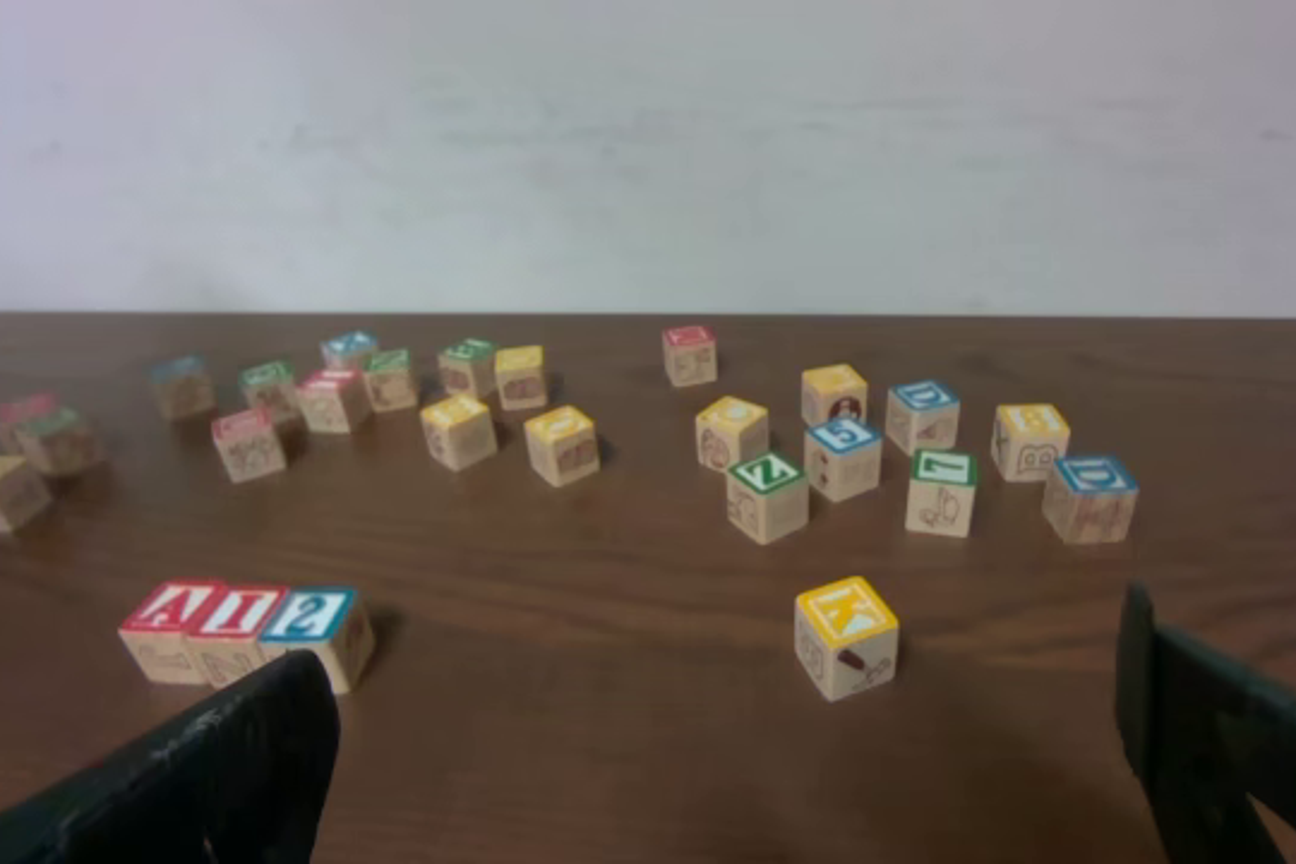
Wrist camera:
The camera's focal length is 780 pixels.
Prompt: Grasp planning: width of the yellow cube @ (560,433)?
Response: 1.5 inches

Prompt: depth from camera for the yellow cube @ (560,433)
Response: 16.6 inches

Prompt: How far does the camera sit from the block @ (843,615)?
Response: 11.7 inches

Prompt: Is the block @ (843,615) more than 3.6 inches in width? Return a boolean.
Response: False

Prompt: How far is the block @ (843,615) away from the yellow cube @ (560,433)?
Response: 7.7 inches

